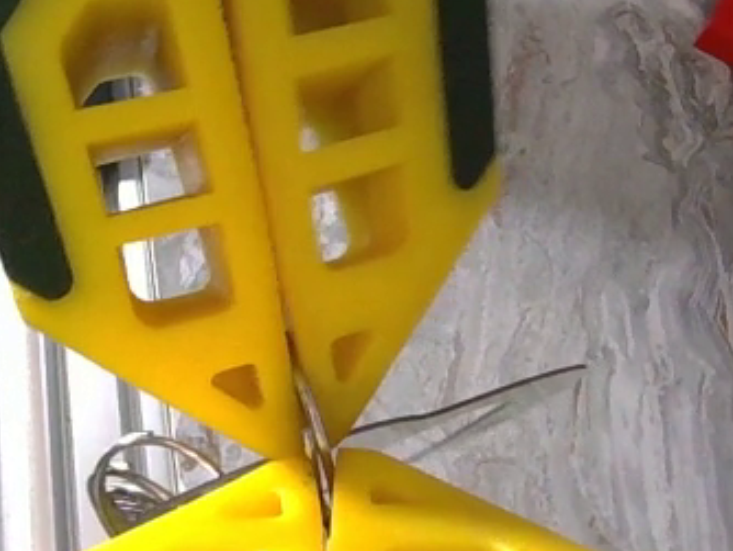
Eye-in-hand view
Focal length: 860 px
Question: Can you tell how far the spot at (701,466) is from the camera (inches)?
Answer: 15.5

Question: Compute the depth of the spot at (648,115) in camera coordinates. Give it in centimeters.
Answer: 45.3

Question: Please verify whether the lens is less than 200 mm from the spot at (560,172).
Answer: No

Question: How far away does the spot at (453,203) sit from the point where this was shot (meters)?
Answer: 0.091

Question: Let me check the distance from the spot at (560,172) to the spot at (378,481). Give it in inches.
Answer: 14.5

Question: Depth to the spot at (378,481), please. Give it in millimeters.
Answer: 87

